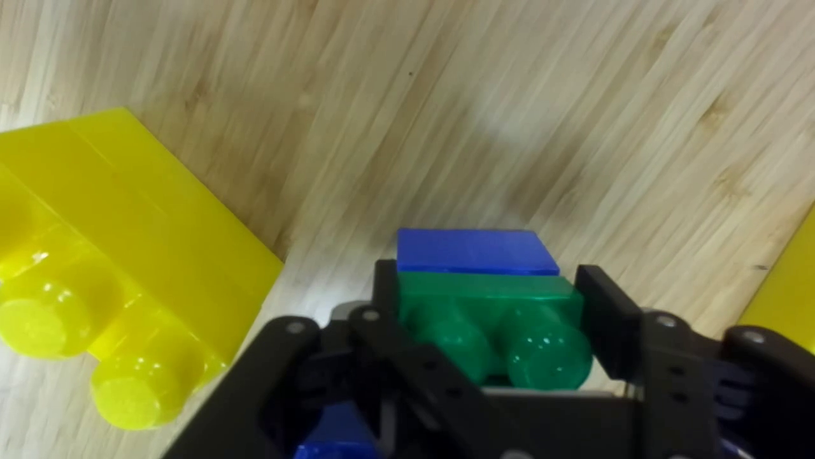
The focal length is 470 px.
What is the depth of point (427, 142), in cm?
19.7
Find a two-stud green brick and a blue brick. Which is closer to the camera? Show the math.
Two-stud green brick: pixel (499, 320), depth ≈ 14.7 cm
Blue brick: pixel (434, 250), depth ≈ 18.1 cm
Comparison: 14.7 < 18.1
Closer: two-stud green brick
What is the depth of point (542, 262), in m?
0.174
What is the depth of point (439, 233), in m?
0.200
